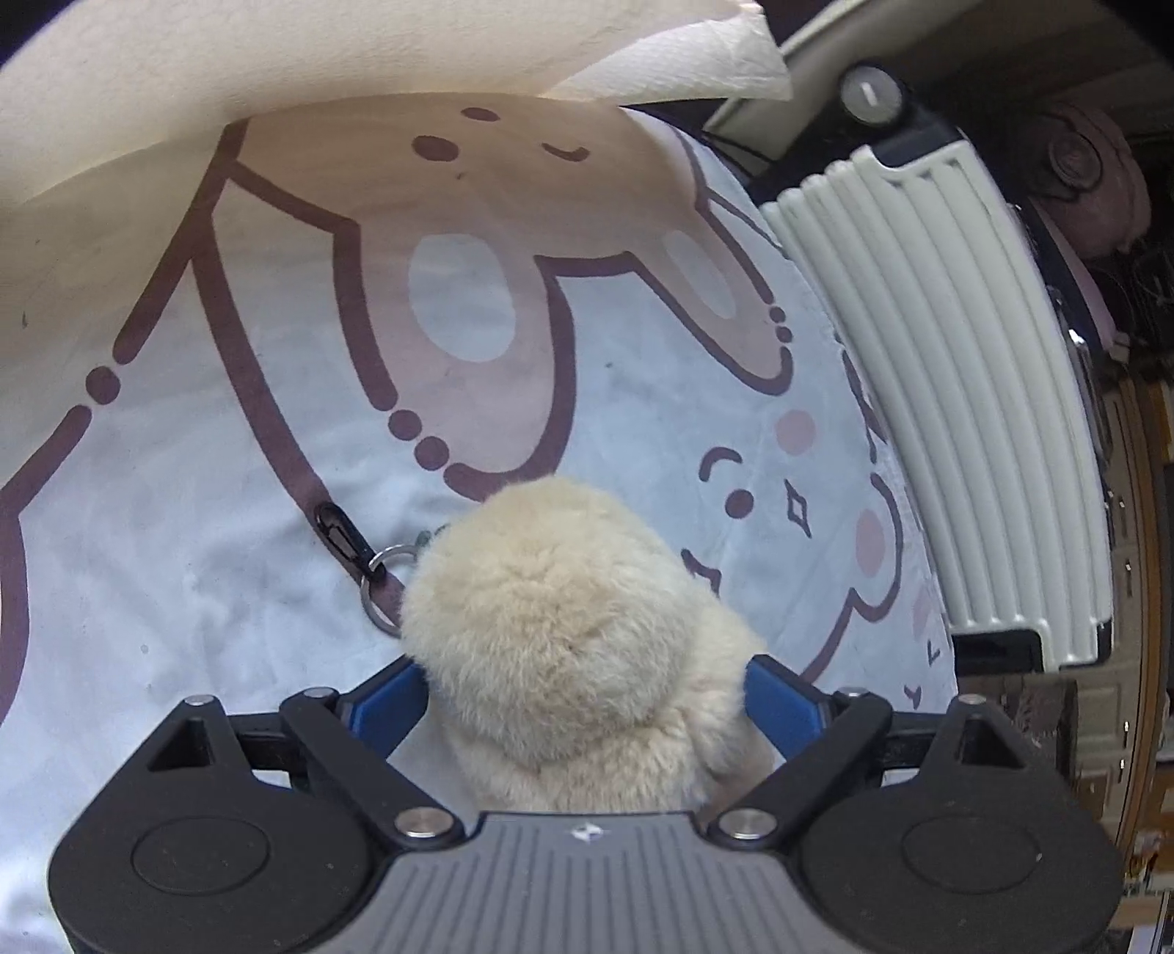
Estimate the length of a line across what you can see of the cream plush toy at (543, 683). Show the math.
Real span ≈ 9.0 cm
Opposite edges: (444, 736), (713, 593)
Span in pixels = √((713 - 444)² + (736 - 593)²) = 305 px
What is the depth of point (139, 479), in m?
0.127
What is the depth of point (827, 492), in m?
0.332
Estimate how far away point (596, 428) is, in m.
0.230
